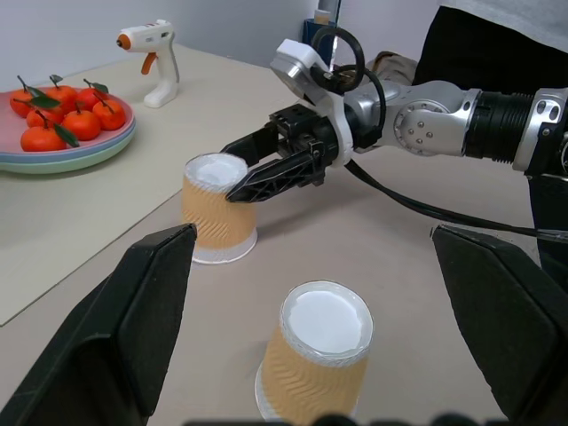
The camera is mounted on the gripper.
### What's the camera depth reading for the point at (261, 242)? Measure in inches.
13.7 inches

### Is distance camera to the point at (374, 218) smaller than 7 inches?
nope

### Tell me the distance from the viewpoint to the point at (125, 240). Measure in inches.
13.2 inches

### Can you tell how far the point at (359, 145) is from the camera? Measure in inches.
12.7 inches

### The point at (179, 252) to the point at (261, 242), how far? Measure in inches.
10.3 inches

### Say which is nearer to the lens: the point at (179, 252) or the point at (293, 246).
the point at (179, 252)

